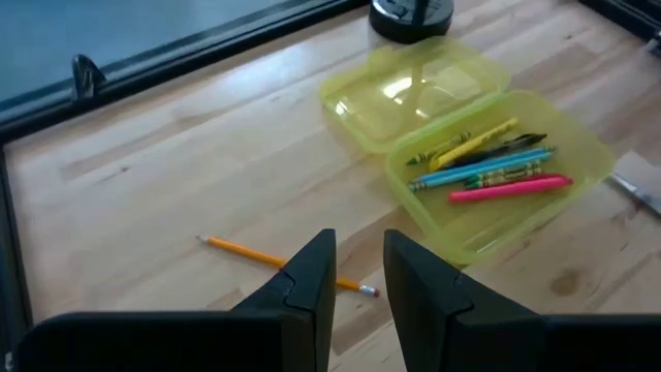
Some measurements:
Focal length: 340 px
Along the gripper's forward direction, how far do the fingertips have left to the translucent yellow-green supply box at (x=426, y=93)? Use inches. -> ~14.4 inches
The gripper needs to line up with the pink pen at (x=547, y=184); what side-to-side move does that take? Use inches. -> 8.8 inches to the right
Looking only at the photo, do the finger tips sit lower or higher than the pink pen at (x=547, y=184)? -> Lower
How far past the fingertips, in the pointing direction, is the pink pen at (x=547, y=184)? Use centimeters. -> ~24.8 centimeters
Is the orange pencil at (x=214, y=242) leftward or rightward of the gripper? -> Left
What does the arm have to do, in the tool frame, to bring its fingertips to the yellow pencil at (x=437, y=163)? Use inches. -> 4.2 inches to the right, then 1.9 inches down, then 10.7 inches forward
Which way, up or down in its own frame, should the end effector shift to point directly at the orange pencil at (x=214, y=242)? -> Down
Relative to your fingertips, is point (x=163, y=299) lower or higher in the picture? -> Lower
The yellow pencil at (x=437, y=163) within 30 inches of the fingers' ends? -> Yep
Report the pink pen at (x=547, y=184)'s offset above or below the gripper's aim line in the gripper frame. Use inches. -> 2.5 inches down
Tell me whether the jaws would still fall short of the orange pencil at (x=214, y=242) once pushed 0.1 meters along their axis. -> Yep
